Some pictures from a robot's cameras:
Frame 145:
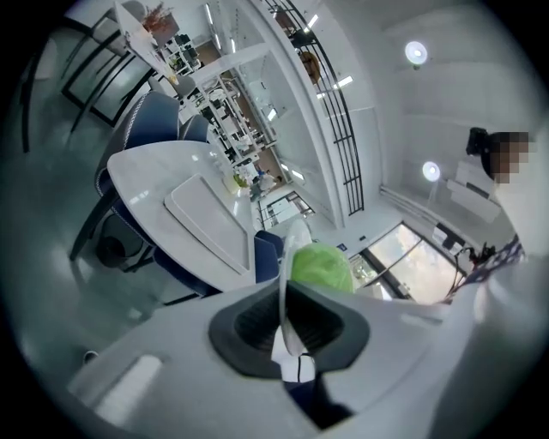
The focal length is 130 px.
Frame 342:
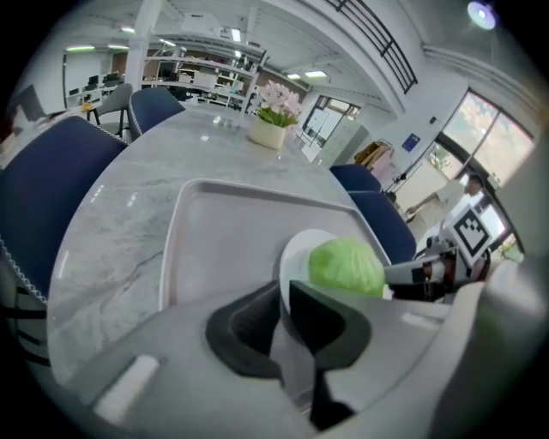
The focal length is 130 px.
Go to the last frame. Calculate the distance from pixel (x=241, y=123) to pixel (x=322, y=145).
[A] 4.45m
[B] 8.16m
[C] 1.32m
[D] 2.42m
A
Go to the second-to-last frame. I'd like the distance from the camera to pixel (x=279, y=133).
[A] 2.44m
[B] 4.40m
B
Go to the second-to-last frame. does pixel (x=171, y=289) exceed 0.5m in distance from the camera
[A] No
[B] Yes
B
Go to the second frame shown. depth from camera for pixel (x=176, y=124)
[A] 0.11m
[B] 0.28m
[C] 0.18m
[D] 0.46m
B
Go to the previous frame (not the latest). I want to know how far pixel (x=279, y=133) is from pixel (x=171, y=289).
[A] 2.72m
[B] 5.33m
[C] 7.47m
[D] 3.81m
B
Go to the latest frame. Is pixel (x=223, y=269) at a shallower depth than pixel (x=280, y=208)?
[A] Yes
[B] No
A
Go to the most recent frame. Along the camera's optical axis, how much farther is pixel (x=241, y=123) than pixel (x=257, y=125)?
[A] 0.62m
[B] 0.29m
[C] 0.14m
C
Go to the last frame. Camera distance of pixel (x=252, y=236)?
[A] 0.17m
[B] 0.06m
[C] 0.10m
A
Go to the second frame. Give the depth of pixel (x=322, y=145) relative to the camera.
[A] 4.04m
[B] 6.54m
A
